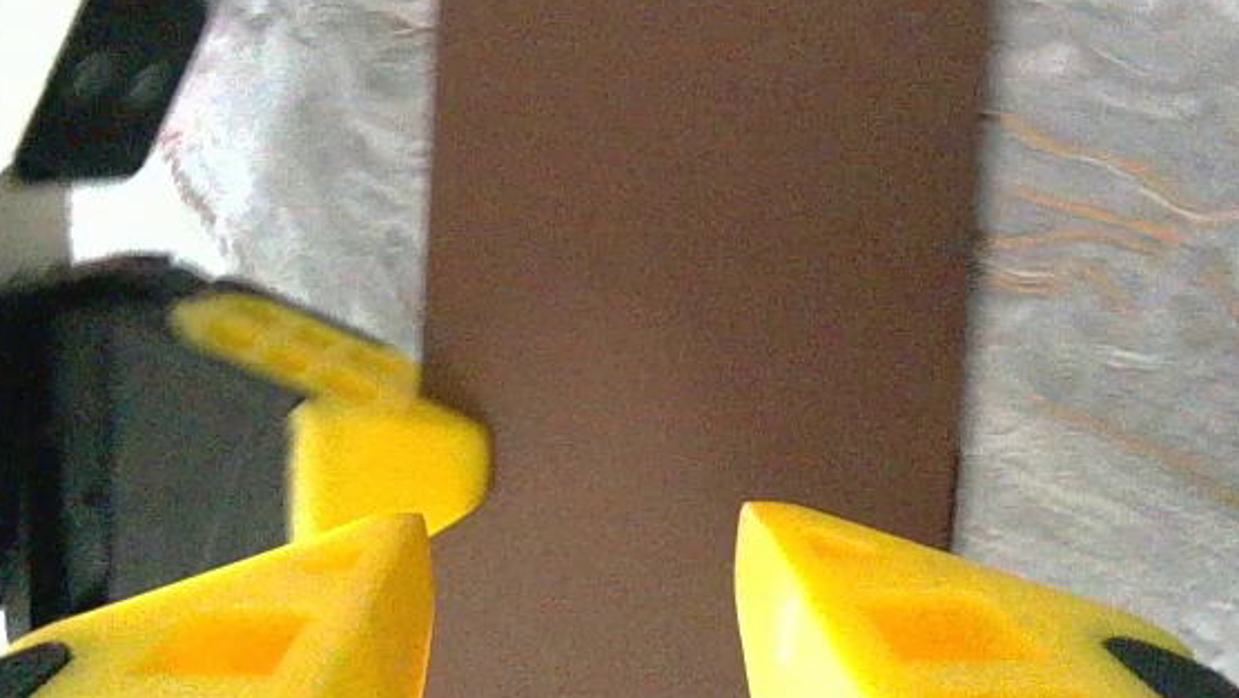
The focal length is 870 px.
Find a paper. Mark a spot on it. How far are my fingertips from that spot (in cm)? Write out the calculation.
Where the fingertips would meet: pixel (585, 551), depth ~ 9.3 cm
Paper: pixel (718, 132), depth ~ 15.5 cm
Forward = object depth - fingertip depth = 15.5 - 9.3 = 6.2 cm
Right of the fingertips ~ 2.4 cm
Down from the fingertips ~ -5.1 cm
Straight-line distance = sqrt(forward**2 + right**2 + down**2) = sqrt(6.2**2 + 2.4**2 + (-5.1)**2) = 8.4 cm
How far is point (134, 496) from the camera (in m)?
0.144
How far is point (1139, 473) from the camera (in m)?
0.123
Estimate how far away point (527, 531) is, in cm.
16.3
